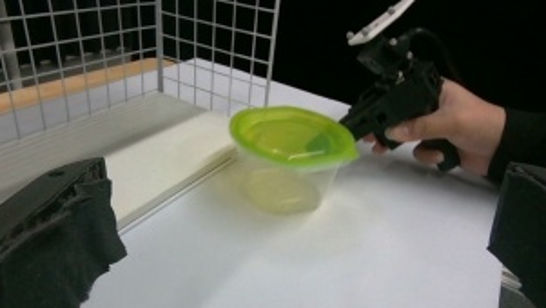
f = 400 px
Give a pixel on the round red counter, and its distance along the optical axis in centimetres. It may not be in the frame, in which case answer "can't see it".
can't see it
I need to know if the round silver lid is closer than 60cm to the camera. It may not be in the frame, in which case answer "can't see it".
can't see it
Which has the lower depth value, the yellow-green lid or pixel (204, 120)? It may not be in the frame, in which case answer "can't see it".
the yellow-green lid
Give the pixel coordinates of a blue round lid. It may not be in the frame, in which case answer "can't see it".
can't see it
